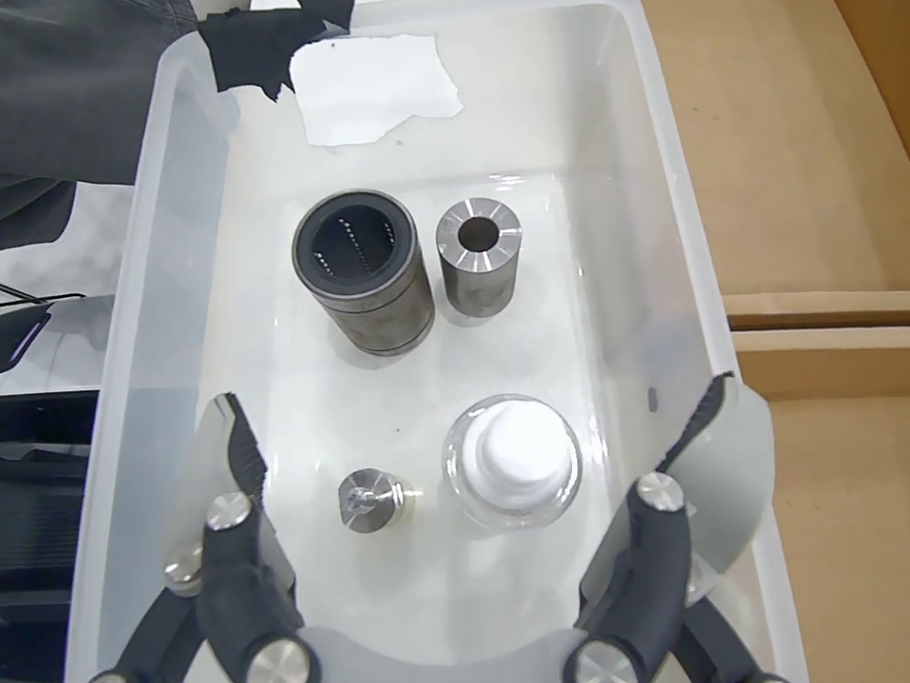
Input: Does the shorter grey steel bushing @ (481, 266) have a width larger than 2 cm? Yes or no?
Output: Yes.
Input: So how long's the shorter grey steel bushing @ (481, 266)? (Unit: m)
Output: 0.059 m.
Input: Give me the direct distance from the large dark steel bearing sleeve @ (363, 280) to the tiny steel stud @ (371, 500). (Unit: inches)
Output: 3.4 in.
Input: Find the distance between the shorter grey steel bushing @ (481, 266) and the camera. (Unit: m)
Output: 0.188 m.
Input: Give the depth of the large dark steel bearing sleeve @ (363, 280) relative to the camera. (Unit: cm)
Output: 16.9 cm.
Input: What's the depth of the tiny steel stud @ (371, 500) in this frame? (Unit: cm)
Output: 16.9 cm.
